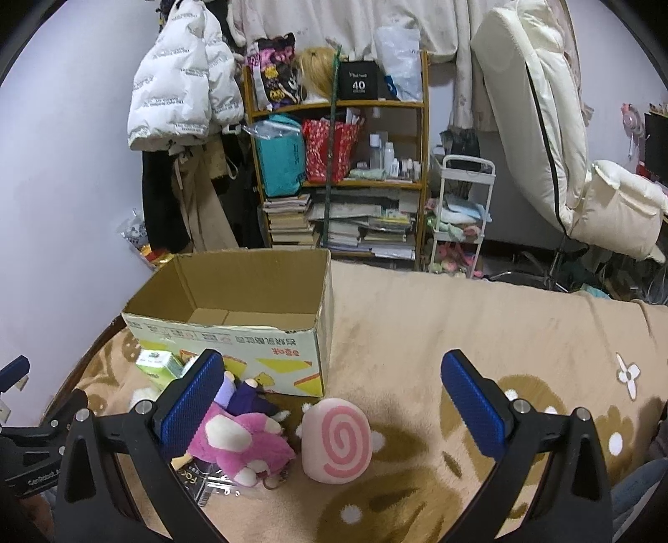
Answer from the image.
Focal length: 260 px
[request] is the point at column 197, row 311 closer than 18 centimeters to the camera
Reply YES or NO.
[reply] NO.
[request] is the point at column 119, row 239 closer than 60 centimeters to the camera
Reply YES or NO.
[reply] NO.
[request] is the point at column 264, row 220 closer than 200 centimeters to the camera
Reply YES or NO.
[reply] YES.
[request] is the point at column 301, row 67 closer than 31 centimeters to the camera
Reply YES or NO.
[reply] NO.
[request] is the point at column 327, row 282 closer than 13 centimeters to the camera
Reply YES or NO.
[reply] NO.
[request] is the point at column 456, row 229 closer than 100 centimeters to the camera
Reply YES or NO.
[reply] YES.
